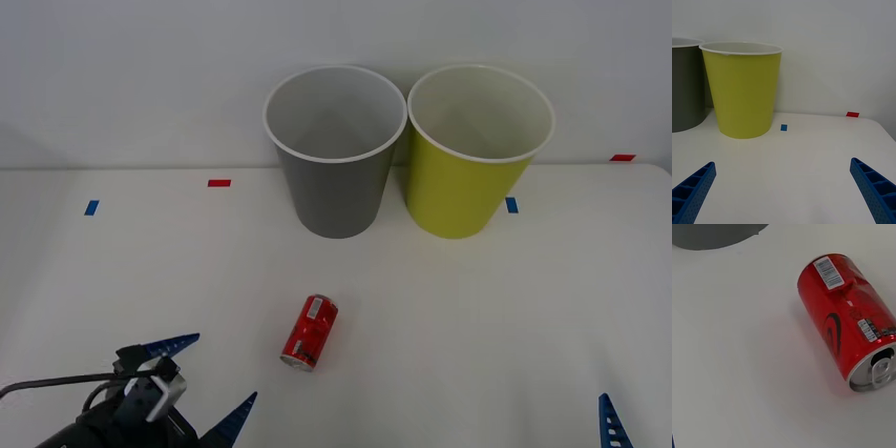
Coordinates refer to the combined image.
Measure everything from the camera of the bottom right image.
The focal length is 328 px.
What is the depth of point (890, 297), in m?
0.290
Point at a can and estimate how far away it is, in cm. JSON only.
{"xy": [854, 321], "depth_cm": 22.0}
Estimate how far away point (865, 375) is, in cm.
22.8
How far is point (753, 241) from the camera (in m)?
0.376
